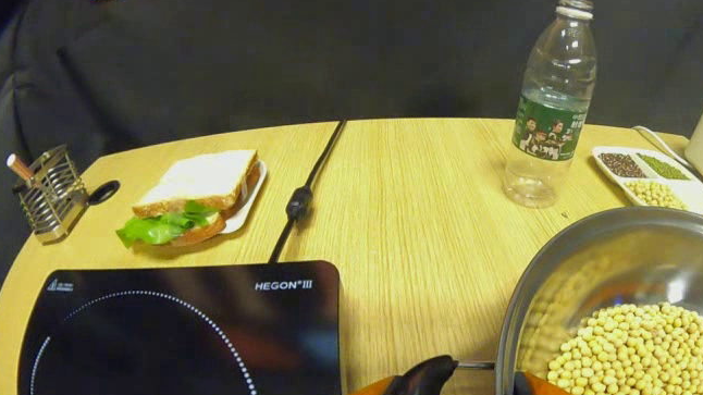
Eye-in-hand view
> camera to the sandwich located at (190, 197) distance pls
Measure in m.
The sandwich located at (190, 197) sits about 0.275 m away.
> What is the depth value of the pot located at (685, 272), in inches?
About 5.9 in.
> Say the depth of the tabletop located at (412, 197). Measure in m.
Close to 0.317 m.
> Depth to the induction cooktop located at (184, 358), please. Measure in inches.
Around 5.6 in.
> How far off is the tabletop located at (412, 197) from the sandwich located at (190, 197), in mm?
roughly 199 mm
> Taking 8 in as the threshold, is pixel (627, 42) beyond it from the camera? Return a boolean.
True
